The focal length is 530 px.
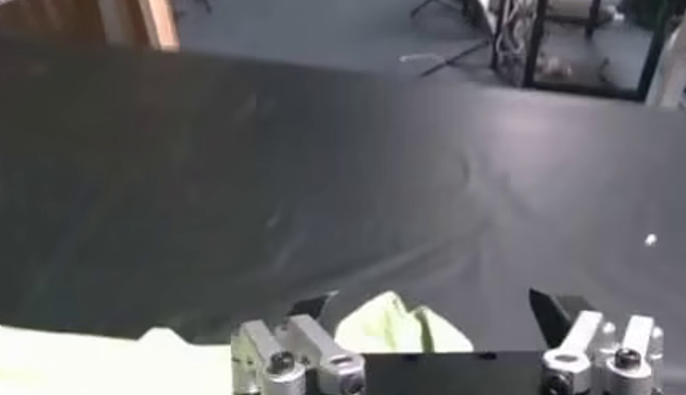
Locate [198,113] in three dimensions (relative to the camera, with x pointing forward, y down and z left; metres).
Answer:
(0.454, -0.070, 0.119)

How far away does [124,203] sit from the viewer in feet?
1.172

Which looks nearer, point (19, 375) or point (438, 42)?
point (19, 375)

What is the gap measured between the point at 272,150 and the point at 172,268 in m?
0.130

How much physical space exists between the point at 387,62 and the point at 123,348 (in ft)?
8.058

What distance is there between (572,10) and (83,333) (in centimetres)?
343.7

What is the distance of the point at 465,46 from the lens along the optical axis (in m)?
2.763

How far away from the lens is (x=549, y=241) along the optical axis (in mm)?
316

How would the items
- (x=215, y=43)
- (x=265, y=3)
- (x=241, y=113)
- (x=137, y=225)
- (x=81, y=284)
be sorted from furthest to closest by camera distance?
1. (x=265, y=3)
2. (x=215, y=43)
3. (x=241, y=113)
4. (x=137, y=225)
5. (x=81, y=284)

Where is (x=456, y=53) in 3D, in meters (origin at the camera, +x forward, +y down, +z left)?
(2.673, -0.755, -0.594)

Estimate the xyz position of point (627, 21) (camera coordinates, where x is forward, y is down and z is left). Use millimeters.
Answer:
(3123, -1134, -1833)

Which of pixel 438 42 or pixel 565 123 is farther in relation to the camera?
pixel 438 42

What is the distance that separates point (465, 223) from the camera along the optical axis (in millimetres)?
331

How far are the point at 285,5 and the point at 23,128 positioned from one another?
10.192 feet

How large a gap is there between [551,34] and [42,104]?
2.959 m

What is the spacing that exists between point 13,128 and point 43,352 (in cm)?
25.8

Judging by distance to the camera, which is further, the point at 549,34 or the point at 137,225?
the point at 549,34

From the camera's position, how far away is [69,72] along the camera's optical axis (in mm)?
523

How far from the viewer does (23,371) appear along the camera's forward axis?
240mm

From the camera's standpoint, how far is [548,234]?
32.0cm

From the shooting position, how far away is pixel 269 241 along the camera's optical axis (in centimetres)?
32.4

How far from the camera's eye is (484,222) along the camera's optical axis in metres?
0.332

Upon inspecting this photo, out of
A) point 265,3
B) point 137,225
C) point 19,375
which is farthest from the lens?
point 265,3
